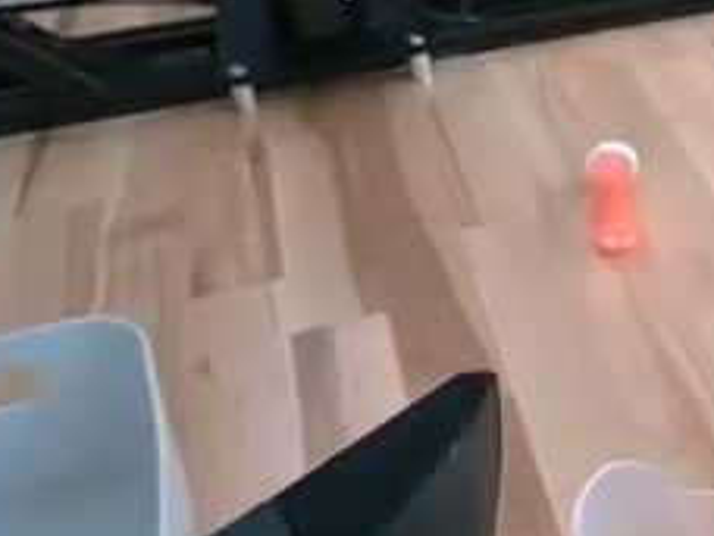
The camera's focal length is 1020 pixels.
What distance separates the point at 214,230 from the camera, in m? 0.556 metres.
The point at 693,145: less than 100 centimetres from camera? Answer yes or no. yes
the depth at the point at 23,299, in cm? Estimated at 53.8 centimetres.
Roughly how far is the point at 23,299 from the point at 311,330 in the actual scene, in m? ~0.144 metres
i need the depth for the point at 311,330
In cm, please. Depth: 48.5 centimetres.
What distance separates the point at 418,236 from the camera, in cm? Roughly 52.3 centimetres.
